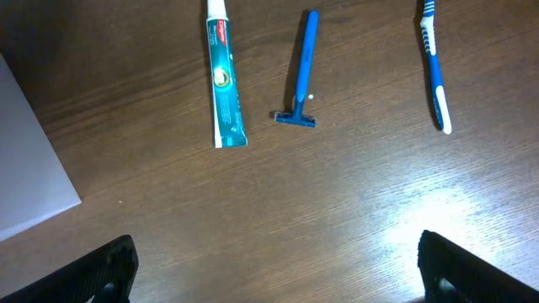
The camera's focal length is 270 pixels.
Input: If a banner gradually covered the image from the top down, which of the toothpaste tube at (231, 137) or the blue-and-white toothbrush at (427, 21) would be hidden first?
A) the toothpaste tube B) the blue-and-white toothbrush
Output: B
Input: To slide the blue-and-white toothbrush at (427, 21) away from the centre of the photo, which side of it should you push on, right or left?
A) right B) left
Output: B
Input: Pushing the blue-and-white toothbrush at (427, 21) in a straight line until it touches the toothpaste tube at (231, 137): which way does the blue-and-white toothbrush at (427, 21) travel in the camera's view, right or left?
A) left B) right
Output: A
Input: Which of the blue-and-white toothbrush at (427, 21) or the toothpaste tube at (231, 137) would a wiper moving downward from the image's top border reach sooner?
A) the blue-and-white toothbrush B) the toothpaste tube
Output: A
